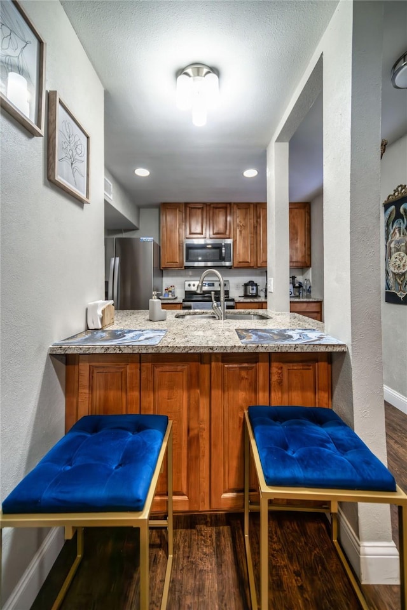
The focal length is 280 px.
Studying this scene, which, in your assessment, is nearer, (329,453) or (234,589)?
(329,453)

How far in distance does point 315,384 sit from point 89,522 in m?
1.03

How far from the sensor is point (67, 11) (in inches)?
51.3

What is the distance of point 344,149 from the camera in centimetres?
119

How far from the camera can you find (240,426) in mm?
1309

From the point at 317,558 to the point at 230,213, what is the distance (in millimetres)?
3895

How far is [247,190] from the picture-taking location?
12.2 feet

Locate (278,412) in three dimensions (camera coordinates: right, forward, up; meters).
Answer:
(0.30, 1.10, -0.43)

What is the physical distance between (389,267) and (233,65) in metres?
2.17

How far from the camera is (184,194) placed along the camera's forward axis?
3.85m

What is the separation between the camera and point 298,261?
4238mm

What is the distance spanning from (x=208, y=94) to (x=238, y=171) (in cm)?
148

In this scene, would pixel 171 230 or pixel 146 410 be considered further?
pixel 171 230

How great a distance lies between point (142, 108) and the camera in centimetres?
199

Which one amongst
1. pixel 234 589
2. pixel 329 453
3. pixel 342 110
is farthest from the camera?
pixel 342 110

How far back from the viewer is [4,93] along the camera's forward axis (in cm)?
84

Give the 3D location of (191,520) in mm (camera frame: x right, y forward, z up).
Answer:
(-57, 1331, -1038)

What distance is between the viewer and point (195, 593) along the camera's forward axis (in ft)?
3.30

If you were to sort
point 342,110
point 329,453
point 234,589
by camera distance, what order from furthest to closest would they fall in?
point 342,110, point 234,589, point 329,453

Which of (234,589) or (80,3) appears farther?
(80,3)

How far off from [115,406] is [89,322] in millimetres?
500

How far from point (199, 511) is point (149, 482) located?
30.1 inches

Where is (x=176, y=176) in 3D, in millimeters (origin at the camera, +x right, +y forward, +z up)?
(-317, 3238, 1511)
